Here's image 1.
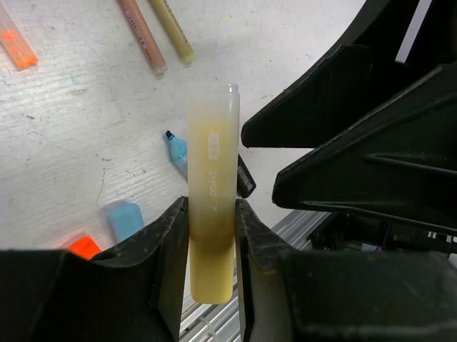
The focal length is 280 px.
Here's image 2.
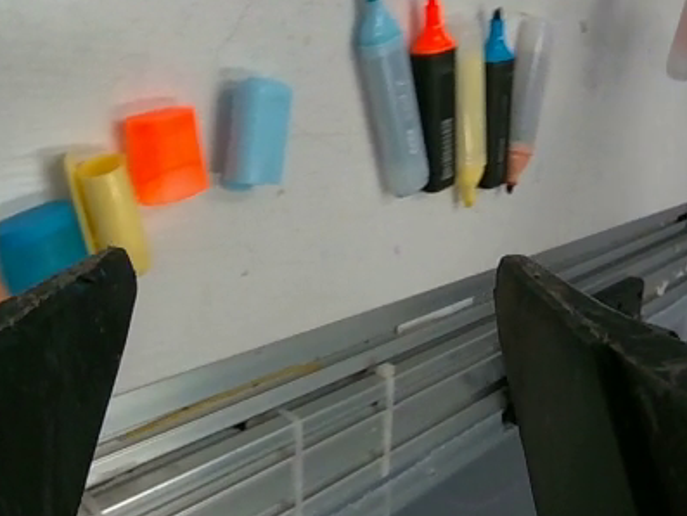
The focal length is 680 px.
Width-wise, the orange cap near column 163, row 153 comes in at 0.027 m.
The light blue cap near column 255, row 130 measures 0.022 m across.
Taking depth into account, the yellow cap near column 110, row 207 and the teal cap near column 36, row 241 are 0.024 m apart.
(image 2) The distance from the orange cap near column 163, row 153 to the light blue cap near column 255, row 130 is 0.038 m.
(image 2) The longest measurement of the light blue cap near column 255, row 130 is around 0.041 m.
